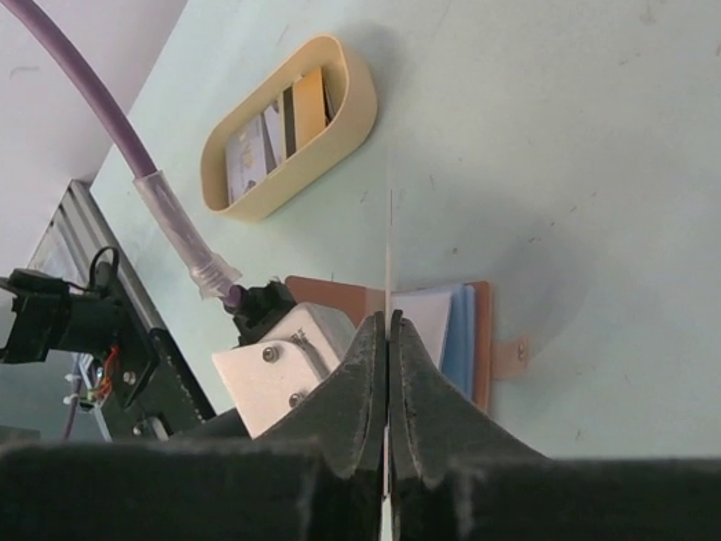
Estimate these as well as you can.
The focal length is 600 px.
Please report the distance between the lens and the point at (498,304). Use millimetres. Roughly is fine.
I'd estimate 375 millimeters.
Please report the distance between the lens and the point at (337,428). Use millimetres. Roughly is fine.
I'd estimate 81 millimeters.
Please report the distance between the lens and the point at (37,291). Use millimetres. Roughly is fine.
I'd estimate 596 millimeters.
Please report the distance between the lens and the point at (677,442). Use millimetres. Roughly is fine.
I'd estimate 289 millimeters.
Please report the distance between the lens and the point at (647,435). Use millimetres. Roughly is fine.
I'd estimate 300 millimeters.
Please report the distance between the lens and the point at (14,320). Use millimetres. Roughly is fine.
I'd estimate 570 millimeters.
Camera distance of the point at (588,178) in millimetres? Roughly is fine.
The depth is 353 millimeters.
